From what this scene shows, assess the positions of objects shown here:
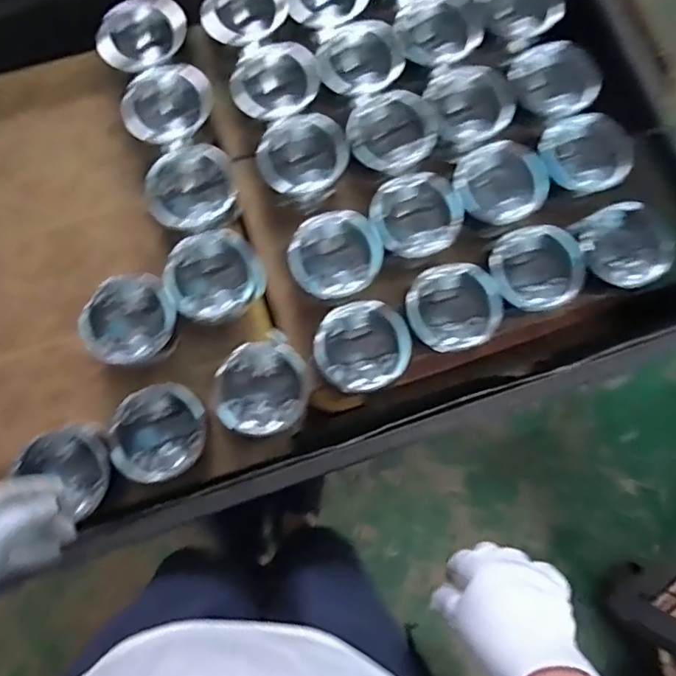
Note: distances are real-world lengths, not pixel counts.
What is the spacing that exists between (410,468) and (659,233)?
74.4 cm

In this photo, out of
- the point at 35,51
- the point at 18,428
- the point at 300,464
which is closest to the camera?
the point at 300,464

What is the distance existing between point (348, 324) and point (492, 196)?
281mm

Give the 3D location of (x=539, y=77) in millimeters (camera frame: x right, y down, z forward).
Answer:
(292, -385, 807)

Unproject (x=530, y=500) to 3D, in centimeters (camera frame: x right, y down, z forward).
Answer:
(41.9, 35.2, 132.3)

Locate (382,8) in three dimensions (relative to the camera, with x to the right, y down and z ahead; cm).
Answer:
(6.5, -49.7, 79.2)

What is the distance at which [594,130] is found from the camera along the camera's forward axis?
790mm

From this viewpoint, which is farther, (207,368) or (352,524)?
(352,524)

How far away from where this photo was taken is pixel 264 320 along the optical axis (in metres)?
0.804

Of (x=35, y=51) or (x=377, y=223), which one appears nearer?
(x=377, y=223)

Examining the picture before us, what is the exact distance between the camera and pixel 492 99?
0.780 meters

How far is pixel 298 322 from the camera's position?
0.790m

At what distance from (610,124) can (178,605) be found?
31.35 inches

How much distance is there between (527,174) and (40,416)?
741 mm

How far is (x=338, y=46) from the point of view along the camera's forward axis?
2.464 feet

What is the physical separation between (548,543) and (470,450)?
0.264m

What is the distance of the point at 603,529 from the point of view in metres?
1.337

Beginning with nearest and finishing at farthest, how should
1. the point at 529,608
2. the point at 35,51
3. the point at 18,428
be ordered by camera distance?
the point at 529,608
the point at 18,428
the point at 35,51

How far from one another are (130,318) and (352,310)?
29.8cm

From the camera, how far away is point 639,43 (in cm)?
73.9

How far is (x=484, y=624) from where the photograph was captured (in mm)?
491

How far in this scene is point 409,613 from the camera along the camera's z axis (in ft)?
3.970

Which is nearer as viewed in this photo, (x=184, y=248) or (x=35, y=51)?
(x=184, y=248)
